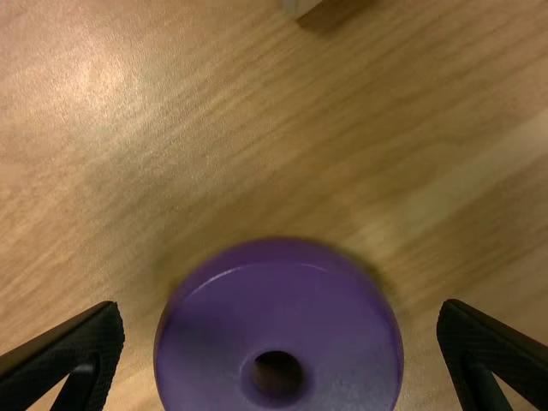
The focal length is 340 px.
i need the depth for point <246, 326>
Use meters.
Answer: Roughly 0.093 m.
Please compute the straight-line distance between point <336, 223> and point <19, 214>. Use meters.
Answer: Roughly 0.106 m.
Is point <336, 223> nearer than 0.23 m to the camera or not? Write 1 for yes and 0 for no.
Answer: 1
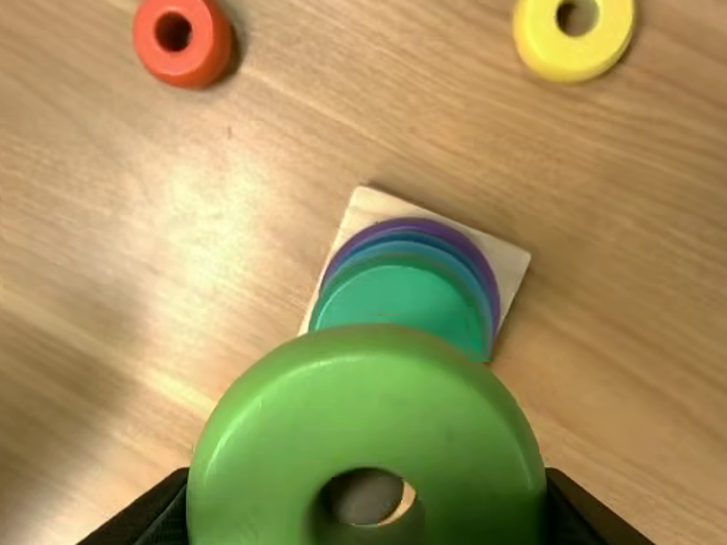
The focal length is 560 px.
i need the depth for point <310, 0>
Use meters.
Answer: Roughly 0.258 m.
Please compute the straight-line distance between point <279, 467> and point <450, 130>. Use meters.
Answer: Roughly 0.212 m.
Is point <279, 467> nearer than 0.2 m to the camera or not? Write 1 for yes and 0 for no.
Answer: 1
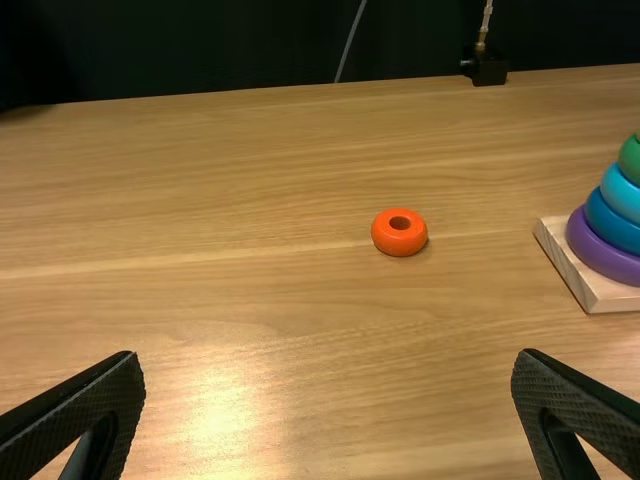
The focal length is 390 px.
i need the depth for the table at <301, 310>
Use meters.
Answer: Roughly 0.268 m.
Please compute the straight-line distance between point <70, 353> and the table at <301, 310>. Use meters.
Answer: Roughly 0.150 m.
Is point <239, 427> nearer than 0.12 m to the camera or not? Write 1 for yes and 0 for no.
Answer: 0
